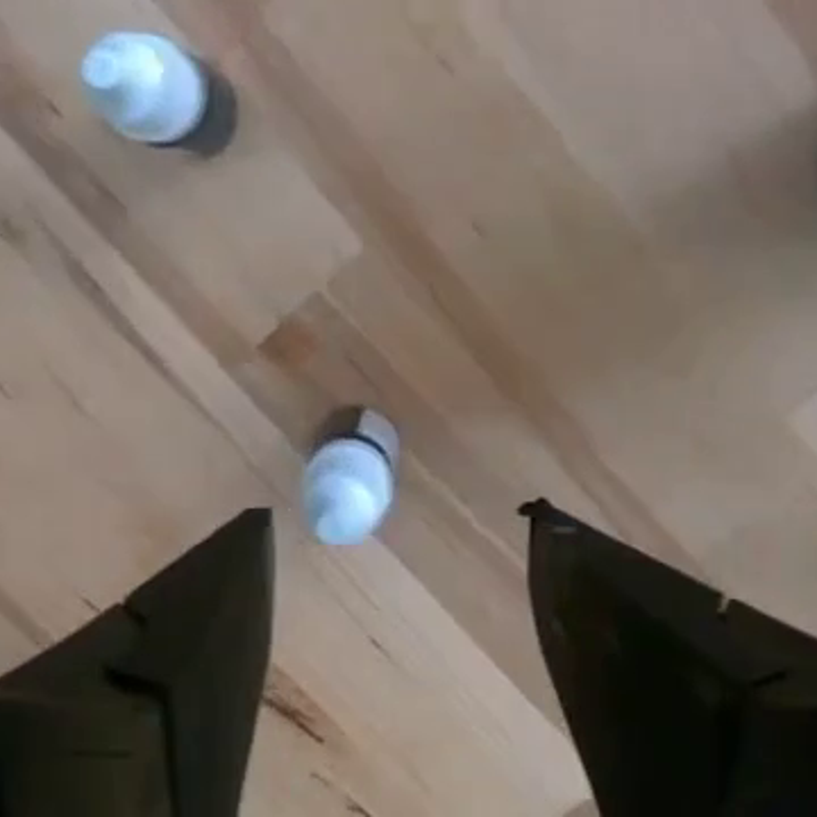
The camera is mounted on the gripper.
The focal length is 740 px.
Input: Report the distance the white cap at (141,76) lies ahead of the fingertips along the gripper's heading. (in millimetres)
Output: The white cap at (141,76) is 33 mm ahead.
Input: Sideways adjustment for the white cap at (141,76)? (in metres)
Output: Just about 0.042 m to the left.
